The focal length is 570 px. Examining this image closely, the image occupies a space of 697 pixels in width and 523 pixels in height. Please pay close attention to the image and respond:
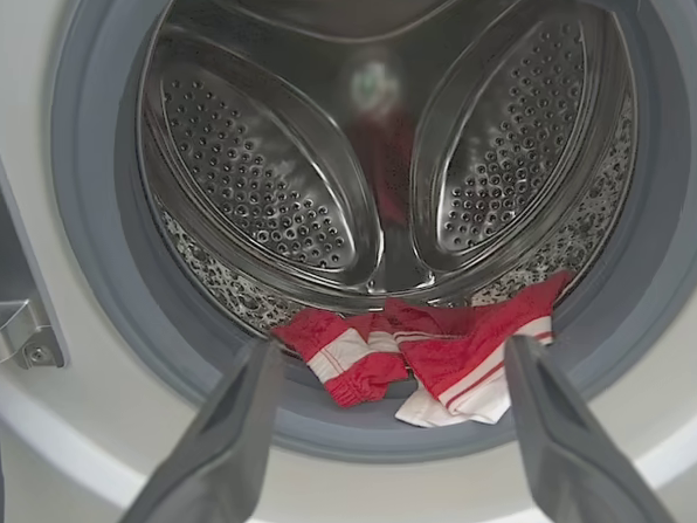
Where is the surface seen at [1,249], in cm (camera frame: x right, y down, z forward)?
(-16.0, -0.5, 27.2)

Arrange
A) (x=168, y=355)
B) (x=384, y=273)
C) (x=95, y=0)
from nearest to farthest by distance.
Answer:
1. (x=95, y=0)
2. (x=168, y=355)
3. (x=384, y=273)

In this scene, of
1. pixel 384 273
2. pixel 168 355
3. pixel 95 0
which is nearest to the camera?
pixel 95 0

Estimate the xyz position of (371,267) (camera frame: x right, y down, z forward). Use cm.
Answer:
(2.7, 0.8, 65.3)

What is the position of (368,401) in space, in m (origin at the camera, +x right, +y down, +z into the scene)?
(0.013, 0.085, 0.339)

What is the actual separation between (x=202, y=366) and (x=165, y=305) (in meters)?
0.039

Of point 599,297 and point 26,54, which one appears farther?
point 599,297

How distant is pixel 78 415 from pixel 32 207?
0.410 feet

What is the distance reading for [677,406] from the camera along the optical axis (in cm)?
32.1

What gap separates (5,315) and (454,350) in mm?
239

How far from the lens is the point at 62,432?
1.055 ft

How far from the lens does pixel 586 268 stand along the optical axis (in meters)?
0.338

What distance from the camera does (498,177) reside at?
61.9 cm

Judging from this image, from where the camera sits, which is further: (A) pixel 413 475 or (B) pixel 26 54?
(A) pixel 413 475

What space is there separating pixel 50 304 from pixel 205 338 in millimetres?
80

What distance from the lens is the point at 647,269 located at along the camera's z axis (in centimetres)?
29.0

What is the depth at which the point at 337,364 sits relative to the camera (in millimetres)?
352

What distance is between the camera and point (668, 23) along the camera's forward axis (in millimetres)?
234

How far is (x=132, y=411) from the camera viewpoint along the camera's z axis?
1.066 feet

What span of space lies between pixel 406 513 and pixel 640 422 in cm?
15.5

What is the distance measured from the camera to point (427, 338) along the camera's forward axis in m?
0.356

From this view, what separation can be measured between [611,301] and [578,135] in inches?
13.25
